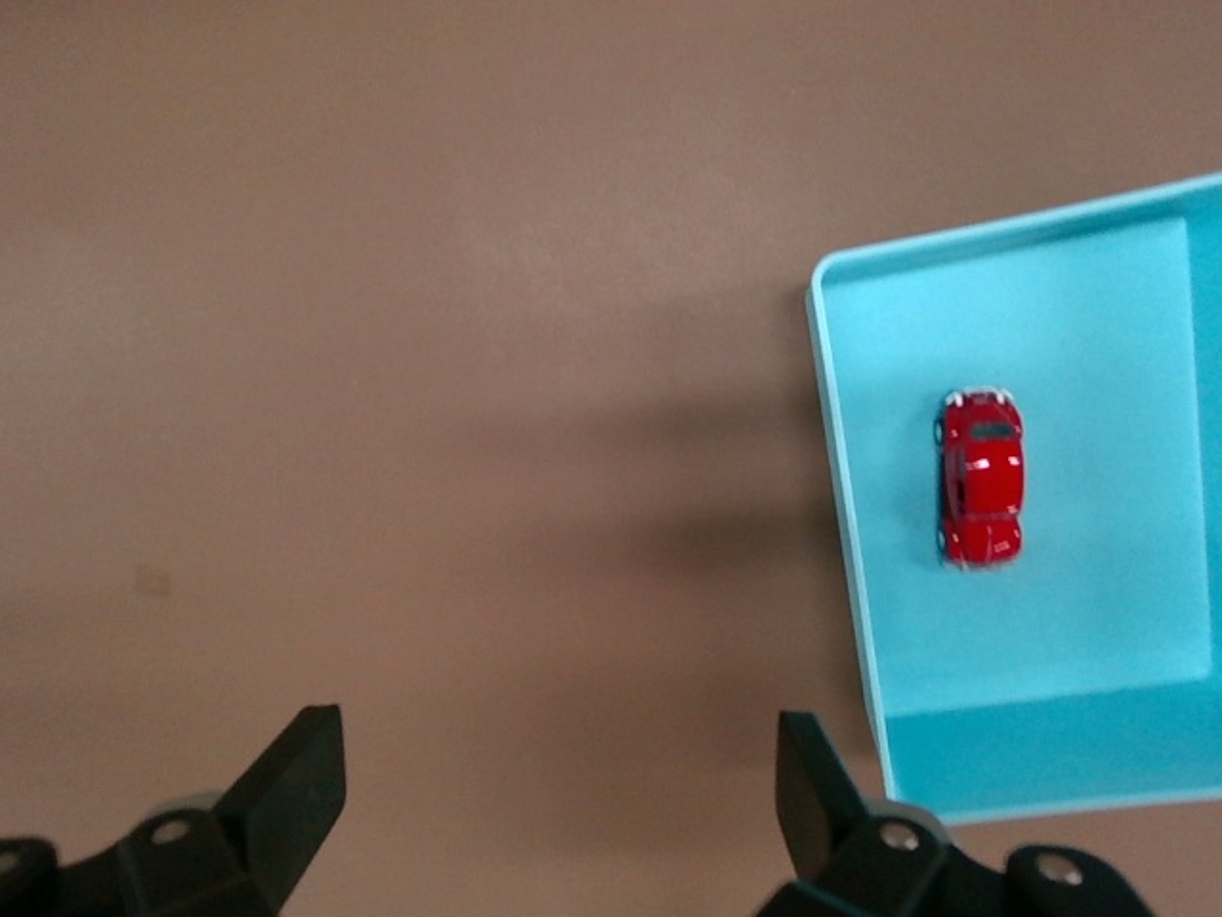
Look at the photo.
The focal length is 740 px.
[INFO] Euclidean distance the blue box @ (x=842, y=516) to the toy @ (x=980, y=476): 0.089 m
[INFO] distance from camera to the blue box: 0.424 m
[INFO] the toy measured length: 0.108 m
